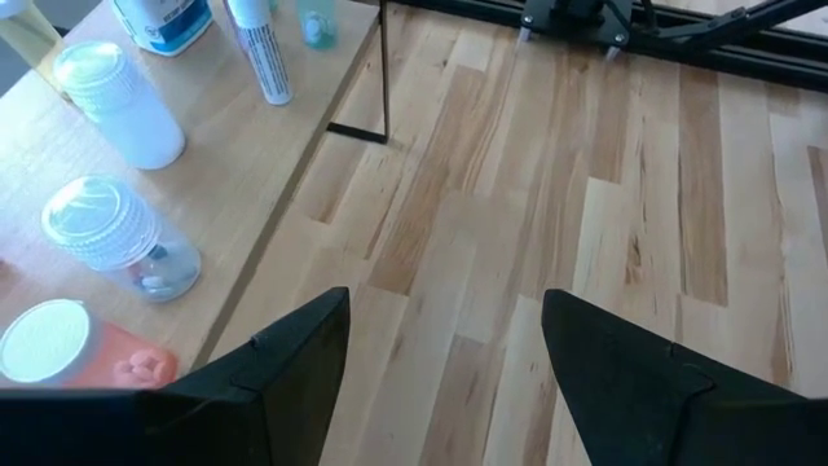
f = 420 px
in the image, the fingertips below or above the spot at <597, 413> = above
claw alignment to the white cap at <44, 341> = 13.0 cm to the left and 2.1 cm down
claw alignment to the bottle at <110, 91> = 15.1 cm to the left and 5.3 cm up
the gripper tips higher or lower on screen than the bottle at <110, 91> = lower
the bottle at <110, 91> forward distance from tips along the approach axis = 10.5 cm
